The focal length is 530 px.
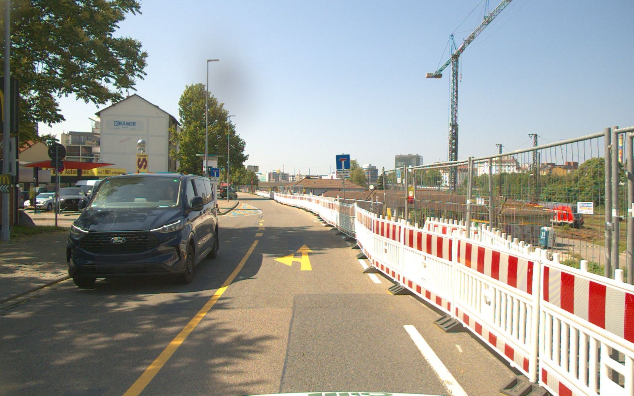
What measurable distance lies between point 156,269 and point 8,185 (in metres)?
8.27

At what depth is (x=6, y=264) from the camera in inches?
425

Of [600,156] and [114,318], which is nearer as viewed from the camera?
[600,156]

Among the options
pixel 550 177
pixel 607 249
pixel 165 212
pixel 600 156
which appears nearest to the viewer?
pixel 600 156

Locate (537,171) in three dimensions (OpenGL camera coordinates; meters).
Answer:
(2.12, 0.22, -5.25)

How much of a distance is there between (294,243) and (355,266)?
514 cm

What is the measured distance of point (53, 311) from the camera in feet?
24.3

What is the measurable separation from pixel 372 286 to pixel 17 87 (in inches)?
510

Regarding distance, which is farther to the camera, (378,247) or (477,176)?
(378,247)

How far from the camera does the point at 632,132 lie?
373 cm

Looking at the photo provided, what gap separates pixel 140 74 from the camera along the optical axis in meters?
19.4

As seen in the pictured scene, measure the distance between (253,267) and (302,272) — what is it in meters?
1.28

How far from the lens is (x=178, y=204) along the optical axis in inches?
390

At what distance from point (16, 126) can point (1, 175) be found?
1451 mm

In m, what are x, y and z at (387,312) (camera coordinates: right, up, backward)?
(0.85, -1.46, -6.94)

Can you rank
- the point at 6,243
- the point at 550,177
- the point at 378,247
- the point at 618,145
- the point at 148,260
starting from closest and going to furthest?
the point at 618,145, the point at 550,177, the point at 148,260, the point at 378,247, the point at 6,243

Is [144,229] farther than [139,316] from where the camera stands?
Yes

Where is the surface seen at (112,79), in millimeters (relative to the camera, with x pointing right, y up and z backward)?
(-7876, 4151, -20063)

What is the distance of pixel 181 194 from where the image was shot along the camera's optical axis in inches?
439

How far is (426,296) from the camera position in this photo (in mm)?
7433

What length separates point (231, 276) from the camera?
10072 millimetres

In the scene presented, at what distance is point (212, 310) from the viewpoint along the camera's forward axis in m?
7.22

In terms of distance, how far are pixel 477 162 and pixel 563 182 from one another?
2523 millimetres
